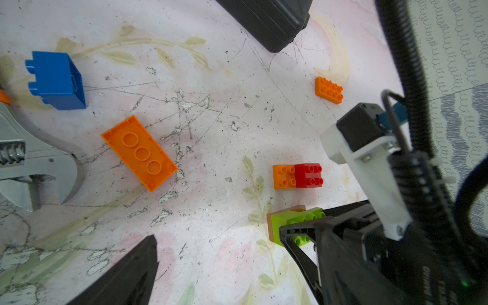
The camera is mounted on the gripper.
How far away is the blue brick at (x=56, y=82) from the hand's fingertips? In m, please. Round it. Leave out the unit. 0.17
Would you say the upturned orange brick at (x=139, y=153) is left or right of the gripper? left
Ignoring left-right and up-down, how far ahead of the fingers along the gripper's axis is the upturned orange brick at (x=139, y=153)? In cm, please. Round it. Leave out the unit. 8
